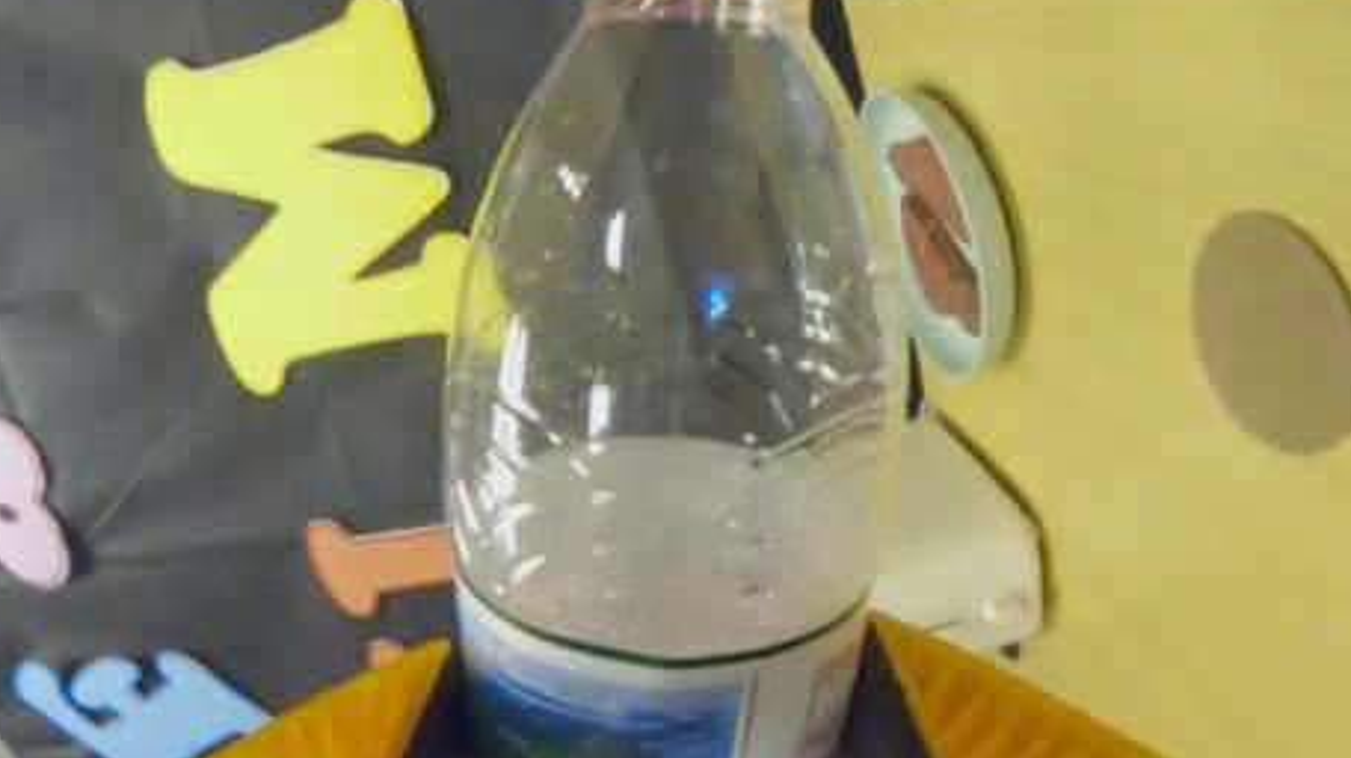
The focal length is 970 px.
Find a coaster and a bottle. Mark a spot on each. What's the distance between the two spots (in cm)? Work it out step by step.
Coaster: at (1281, 333), depth ≈ 33.9 cm
Bottle: at (668, 395), depth ≈ 10.4 cm
Gap in the image plane ≈ 26.2 cm
Depth gap = 33.9 − 10.4 = 23.5 cm
Total distance = √(gap in the image plane² + depth gap²) = √(26.2² + 23.5²) = 35.2 cm
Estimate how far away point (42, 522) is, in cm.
98.0
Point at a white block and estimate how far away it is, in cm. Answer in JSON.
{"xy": [970, 549], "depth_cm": 57.1}
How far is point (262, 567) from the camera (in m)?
0.968
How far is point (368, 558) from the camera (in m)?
0.947
